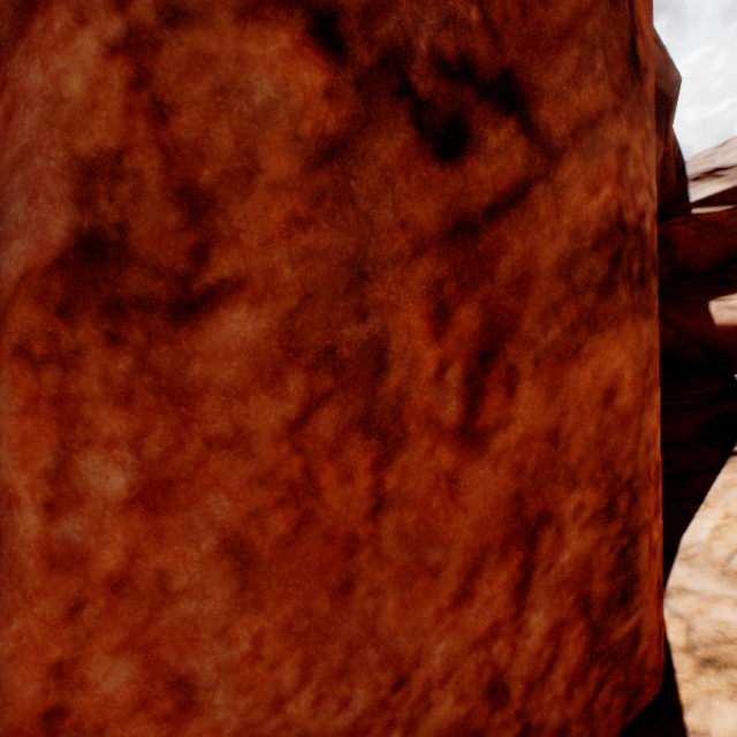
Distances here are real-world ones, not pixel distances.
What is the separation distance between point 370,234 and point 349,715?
221cm

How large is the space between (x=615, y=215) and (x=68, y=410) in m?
2.62

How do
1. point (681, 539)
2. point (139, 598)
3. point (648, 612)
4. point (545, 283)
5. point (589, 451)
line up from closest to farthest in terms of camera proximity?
point (139, 598) < point (545, 283) < point (589, 451) < point (648, 612) < point (681, 539)

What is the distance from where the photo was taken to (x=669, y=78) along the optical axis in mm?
9742

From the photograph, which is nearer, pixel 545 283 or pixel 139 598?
pixel 139 598

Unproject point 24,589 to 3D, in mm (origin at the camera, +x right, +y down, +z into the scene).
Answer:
(-1366, 876, 1464)

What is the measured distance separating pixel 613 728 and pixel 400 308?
3128 millimetres

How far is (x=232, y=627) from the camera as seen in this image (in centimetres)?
156

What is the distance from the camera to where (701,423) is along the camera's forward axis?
233 inches

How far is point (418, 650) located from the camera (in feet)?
6.05

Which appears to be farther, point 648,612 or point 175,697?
point 648,612

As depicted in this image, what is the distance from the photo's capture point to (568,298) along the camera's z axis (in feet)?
6.08

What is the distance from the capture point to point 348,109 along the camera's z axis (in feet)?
4.66

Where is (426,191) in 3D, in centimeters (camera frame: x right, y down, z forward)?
(25, -75, 156)

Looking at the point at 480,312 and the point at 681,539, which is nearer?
the point at 480,312

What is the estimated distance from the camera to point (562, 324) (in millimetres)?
1864

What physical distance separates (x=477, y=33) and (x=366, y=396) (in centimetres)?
158

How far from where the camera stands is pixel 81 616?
1.47 metres

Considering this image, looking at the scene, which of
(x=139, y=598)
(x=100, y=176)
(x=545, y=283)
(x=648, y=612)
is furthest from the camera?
(x=648, y=612)

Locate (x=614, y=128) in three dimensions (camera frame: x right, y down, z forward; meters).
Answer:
(1.24, -1.21, 1.85)

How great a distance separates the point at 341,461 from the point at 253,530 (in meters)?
0.45

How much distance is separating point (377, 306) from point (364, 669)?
1703 mm

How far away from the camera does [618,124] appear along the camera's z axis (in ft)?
6.23
